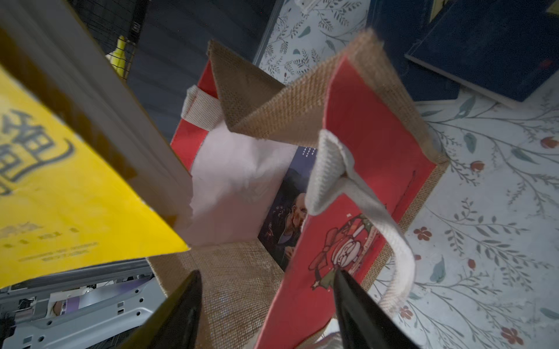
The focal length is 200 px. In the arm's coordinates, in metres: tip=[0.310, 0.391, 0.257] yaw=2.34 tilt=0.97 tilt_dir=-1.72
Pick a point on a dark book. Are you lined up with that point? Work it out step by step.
Dark book: pixel (291, 206)
Spot straight below the gripper: (387, 247)
Gap right in the image ≈ -0.105 m
Gap up in the image ≈ 0.053 m
Image right, in the arm's axes = (cos(yaw), sin(yaw)) = (cos(2.34), sin(2.34)) = (-0.696, 0.718)
Image up, in the arm's axes = (-sin(yaw), cos(yaw)) = (-0.718, -0.696)
Move = gap right × image right + gap up × image up = -0.105 × (-0.696, 0.718) + 0.053 × (-0.718, -0.696) = (0.035, -0.112) m
Target = tip + move = (0.310, 0.391) + (0.035, -0.112) = (0.345, 0.279) m
Distance to move = √(0.035² + (-0.112)²) = 0.117 m
Lined up (within 0.02 m)? 0.117 ≥ 0.02, so no
